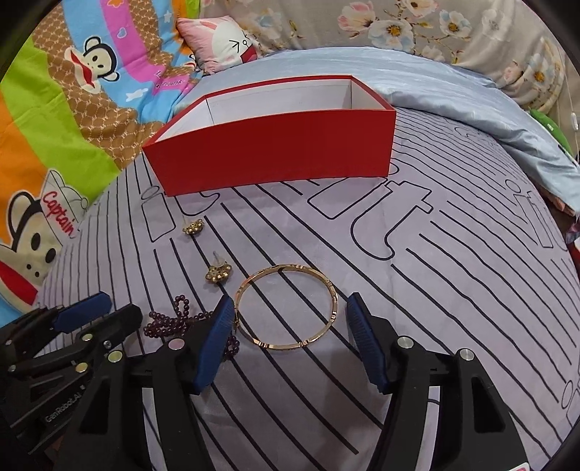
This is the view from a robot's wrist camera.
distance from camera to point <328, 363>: 10.6 centimetres
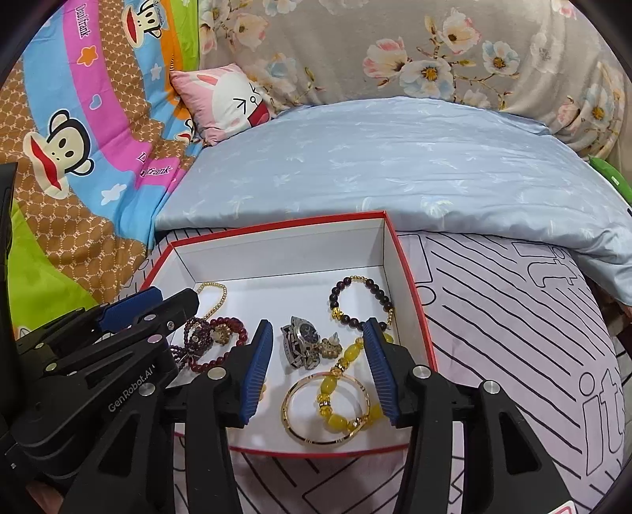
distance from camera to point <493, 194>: 26.5 centimetres
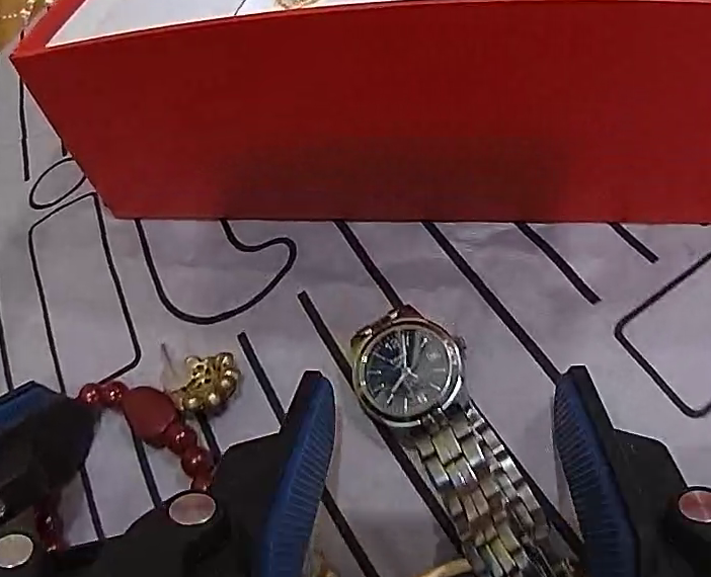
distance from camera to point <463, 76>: 11.7 centimetres
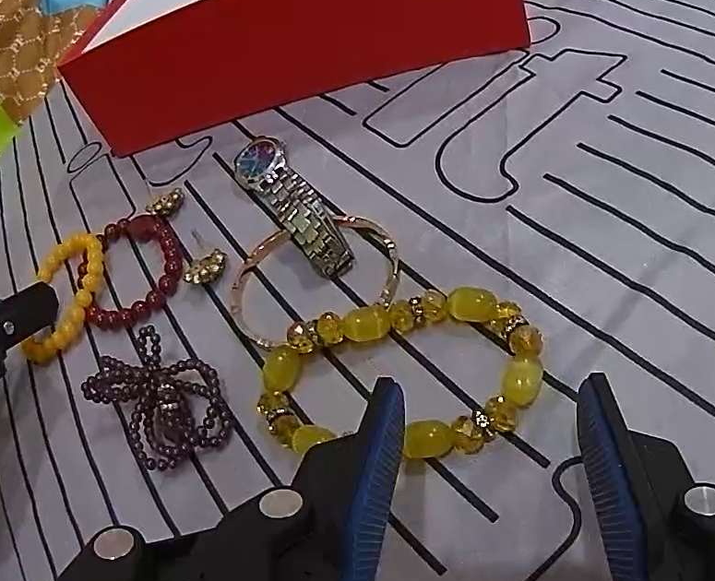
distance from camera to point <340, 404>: 16.5 centimetres
